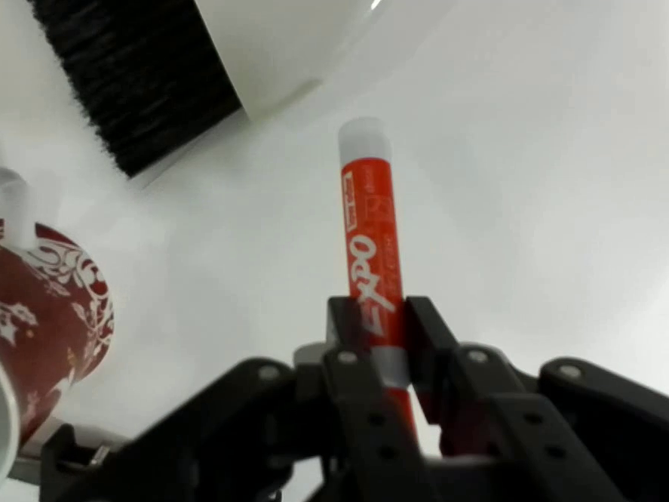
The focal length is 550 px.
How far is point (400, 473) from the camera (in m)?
0.083
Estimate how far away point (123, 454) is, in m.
0.095
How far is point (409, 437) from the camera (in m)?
0.093
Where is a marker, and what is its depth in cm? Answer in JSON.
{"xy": [372, 235], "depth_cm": 17.3}
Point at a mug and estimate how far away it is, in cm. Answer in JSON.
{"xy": [46, 317], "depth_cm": 21.6}
